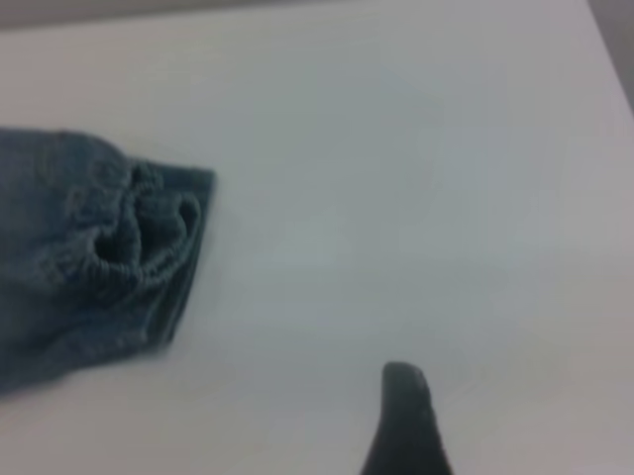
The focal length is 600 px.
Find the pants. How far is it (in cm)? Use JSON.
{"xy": [58, 317], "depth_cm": 45.6}
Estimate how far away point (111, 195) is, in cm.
46.1
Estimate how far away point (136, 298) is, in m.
0.452
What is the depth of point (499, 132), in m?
0.572
